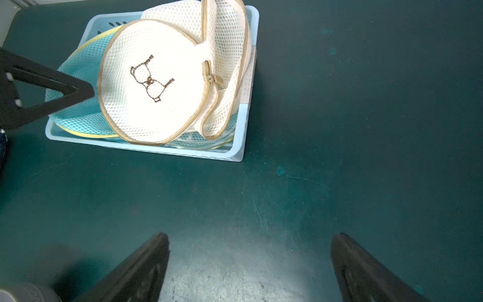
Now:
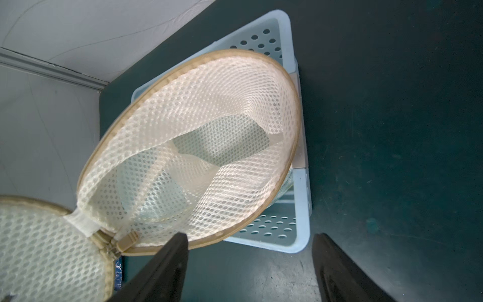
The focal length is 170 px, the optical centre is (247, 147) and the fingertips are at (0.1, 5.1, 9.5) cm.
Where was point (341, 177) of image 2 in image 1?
[267, 138]
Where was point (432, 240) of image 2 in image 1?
[309, 180]
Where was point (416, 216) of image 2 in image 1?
[305, 165]
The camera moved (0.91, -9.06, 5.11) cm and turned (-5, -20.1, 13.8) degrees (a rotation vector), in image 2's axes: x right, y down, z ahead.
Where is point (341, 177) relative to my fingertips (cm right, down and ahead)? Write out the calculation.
Match in image 1: (267, 138)
Lens distortion: small
Without the rotation = (267, 138) rotated by (5, 20.1, -13.8) degrees = (328, 108)
Disparity in y = 108 - 177 = -69 px
Pixels from centre = 108 - 147 = -39 px
Depth = (focal length · move down - pixels from centre · move ahead) / disparity = (170 · (-9.06) - (-39) · 5.11) / (-69) = (-1540.2 - (-199.29)) / (-69) = -1340.91 / (-69) = 19.4 cm
Right of the camera = (x - centre x) · depth / focal length = (341 - 247) · 19.4 / 170 = 10.7 cm
Down from the camera = (y - centre y) · depth / focal length = (177 - 147) · 19.4 / 170 = 3.4 cm
From the fingertips = (right, down, depth) - fingertips = (10.7, 3.4, 19.4) - (0.1, 5.1, 9.5) = (10.6, -1.7, 9.9) cm
Between the fingers? no
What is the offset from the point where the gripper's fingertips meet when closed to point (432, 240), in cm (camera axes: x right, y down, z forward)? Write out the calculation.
Match in image 1: (309, 180)
Lens distortion: small
Without the rotation = (309, 180) rotated by (5, 20.1, -13.8) degrees = (395, 143)
Disparity in y = 143 - 240 = -97 px
Pixels from centre = 143 - 147 = -4 px
Depth = (focal length · move down - pixels from centre · move ahead) / disparity = (170 · (-9.06) - (-4) · 5.11) / (-97) = (-1540.2 - (-20.44)) / (-97) = -1519.76 / (-97) = 15.7 cm
Right of the camera ≈ 17.1 cm
Down from the camera ≈ 8.2 cm
From the fingertips = (right, down, depth) - fingertips = (17.1, 8.2, 15.7) - (0.1, 5.1, 9.5) = (17.0, 3.1, 6.2) cm
Between the fingers? no
